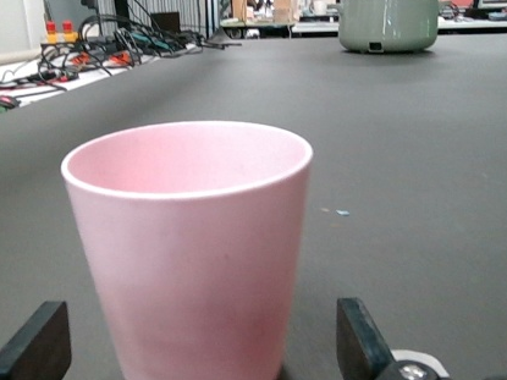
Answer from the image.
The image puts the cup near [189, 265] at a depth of 12.2 centimetres.
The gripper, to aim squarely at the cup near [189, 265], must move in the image up.
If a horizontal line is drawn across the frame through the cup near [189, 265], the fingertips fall below it.
